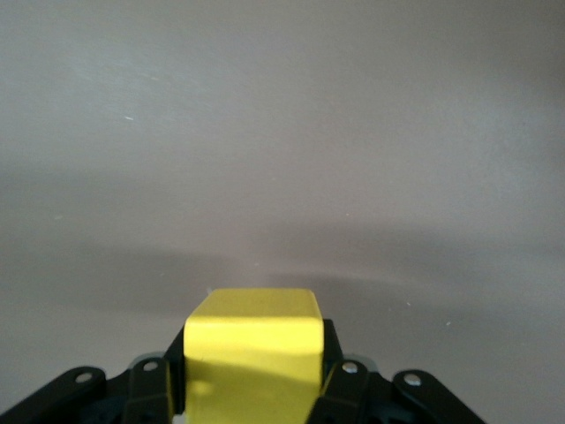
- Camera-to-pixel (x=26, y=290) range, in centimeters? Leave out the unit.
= 27.1
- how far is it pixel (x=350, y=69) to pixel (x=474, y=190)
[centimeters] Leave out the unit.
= 12.9
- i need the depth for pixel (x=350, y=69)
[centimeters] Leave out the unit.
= 24.4
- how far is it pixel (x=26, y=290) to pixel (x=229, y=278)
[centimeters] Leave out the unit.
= 16.3
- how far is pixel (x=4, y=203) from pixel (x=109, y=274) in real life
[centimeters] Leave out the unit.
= 9.6
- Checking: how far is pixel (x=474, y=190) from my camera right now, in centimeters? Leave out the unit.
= 25.6
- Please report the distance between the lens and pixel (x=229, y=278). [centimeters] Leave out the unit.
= 26.7
